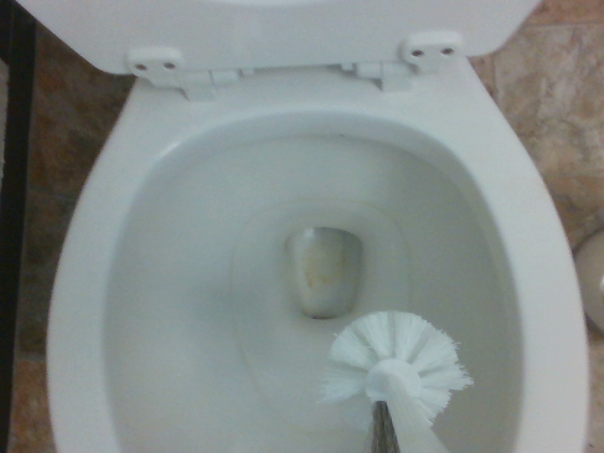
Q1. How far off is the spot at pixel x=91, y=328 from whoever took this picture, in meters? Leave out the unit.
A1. 0.519

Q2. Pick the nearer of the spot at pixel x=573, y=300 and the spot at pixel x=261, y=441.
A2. spot at pixel x=573, y=300

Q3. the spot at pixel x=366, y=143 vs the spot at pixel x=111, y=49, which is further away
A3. spot at pixel x=366, y=143

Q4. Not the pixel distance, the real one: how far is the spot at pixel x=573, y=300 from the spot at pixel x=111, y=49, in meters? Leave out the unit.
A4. 0.323

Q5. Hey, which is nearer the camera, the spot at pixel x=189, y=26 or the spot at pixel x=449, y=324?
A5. spot at pixel x=189, y=26

